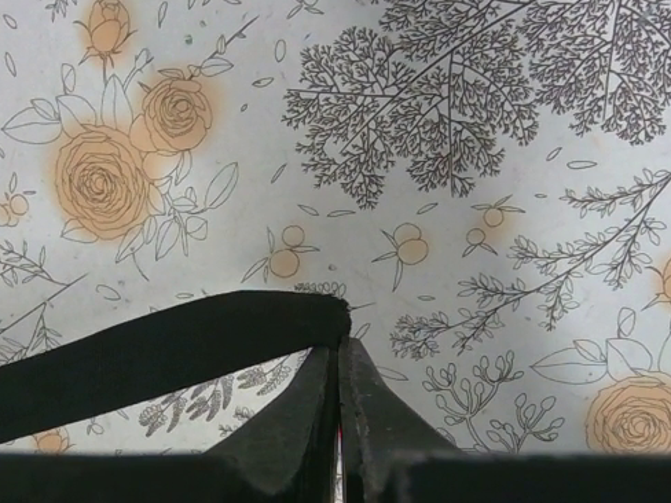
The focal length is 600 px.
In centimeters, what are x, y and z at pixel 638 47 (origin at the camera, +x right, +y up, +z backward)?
(9.6, 6.4, -18.8)

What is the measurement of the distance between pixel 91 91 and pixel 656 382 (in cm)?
23.0

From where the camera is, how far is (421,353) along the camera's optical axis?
21.9cm

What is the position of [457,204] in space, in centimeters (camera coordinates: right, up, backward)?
(4.2, 1.6, -20.7)

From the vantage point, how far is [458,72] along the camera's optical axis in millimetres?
199

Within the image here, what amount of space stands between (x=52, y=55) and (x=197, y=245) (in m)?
0.088

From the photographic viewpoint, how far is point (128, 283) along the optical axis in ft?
0.772

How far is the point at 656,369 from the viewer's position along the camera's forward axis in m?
0.204

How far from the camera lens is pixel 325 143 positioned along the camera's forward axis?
0.212 meters

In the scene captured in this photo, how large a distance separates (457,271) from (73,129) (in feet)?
0.502

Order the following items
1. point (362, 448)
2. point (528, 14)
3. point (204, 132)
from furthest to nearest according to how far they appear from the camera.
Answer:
point (204, 132), point (528, 14), point (362, 448)

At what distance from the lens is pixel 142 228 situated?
23.0 centimetres

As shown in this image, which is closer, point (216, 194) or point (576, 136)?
point (576, 136)

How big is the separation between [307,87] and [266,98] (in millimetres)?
15

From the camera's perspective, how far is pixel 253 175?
218 mm

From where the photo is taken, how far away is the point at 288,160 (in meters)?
0.215

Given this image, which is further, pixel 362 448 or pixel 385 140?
pixel 385 140

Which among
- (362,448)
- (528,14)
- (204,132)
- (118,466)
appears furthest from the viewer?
(204,132)

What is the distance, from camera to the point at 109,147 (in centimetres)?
22.6

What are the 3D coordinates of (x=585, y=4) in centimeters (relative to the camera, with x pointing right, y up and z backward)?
(7.9, 7.8, -18.9)

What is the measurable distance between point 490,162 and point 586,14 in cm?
5.4

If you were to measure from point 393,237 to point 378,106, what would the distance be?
4.5 cm
